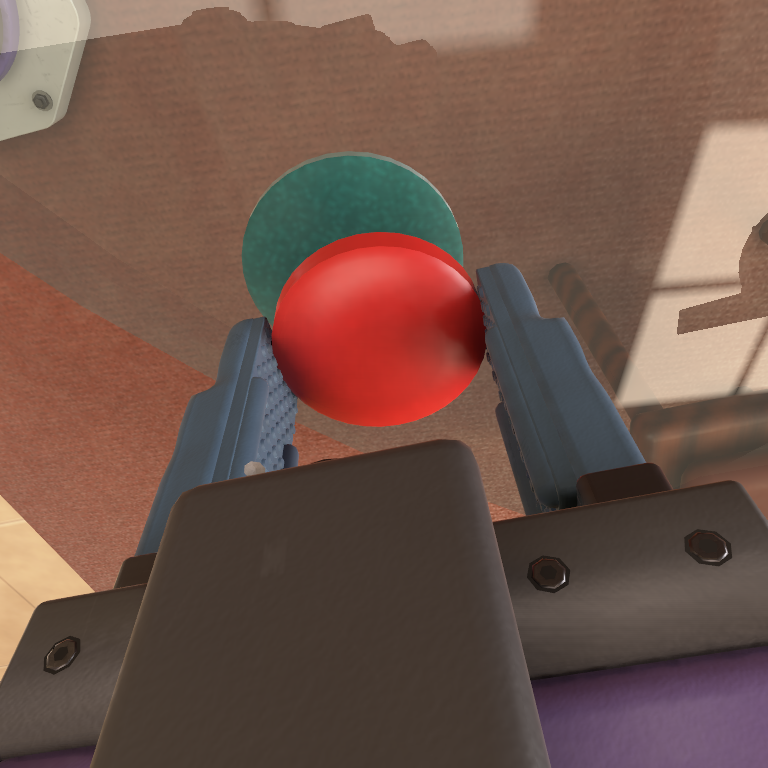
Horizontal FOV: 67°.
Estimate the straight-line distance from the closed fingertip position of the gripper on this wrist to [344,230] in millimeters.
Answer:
39

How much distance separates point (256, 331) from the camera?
5.75 inches

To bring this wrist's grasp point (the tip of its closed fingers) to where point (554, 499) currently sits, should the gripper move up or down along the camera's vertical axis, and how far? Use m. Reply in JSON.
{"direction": "down", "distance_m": 0.031}

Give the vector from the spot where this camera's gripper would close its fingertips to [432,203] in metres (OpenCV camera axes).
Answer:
(0.015, -0.040, 0.012)

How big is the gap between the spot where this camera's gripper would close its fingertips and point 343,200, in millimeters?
43

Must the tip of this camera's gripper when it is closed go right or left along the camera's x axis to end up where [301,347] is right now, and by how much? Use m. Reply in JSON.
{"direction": "left", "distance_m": 0.020}

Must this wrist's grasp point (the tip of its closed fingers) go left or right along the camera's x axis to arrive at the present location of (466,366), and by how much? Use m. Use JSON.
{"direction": "right", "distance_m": 0.023}

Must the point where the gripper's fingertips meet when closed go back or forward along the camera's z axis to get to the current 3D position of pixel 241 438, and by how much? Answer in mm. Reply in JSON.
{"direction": "back", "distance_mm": 43}

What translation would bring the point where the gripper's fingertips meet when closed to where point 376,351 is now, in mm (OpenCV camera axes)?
(-1, 5, -13)

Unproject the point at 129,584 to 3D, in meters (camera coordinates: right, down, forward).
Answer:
(-0.040, 0.031, 0.089)

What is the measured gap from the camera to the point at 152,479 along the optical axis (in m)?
1.294

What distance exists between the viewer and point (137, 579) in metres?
0.090

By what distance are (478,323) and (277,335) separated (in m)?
0.051

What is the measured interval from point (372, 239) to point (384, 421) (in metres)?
0.052

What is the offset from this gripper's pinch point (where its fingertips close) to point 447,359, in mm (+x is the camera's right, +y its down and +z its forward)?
(17, 7, -9)

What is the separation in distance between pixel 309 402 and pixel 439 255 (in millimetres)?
53

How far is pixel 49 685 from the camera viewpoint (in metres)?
0.070

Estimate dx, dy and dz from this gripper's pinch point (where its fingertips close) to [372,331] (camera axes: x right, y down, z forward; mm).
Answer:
(-2, 0, -17)

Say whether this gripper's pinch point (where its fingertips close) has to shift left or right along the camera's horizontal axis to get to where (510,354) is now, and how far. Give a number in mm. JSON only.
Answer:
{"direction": "right", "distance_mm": 26}

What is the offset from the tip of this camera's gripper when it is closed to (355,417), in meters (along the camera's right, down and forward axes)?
(-0.007, 0.023, 0.003)
